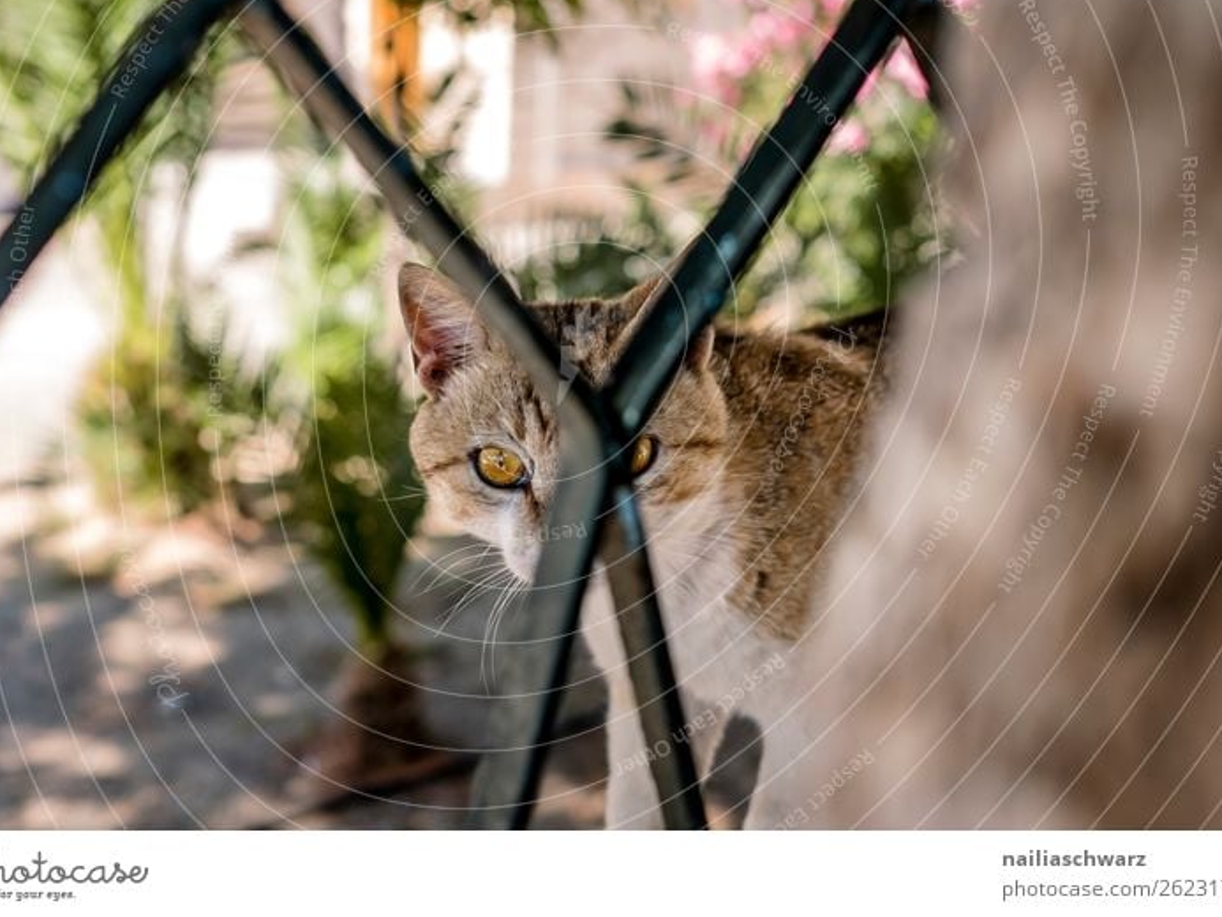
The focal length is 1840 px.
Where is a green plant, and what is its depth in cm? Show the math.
Pixel: (344, 395)
Endpoints: (320, 156), (369, 653)
Apparent size = √((369 - 320)² + (653 - 156)²) = 499 px
Actual size ≈ 23.9 cm
Depth = focal length · actual size / apparent size = 1840 · 23.9 / 499 = 88.1 cm
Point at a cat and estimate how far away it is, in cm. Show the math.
Pixel: (690, 487)
Endpoints: (420, 265), (817, 778)
Apparent size = √((817 - 420)² + (778 - 265)²) = 649 px
Actual size ≈ 23.8 cm
Depth = focal length · actual size / apparent size = 1840 · 23.8 / 649 = 67.5 cm
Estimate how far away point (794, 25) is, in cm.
67.6
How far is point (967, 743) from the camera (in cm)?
63.8
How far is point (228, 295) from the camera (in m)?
0.858
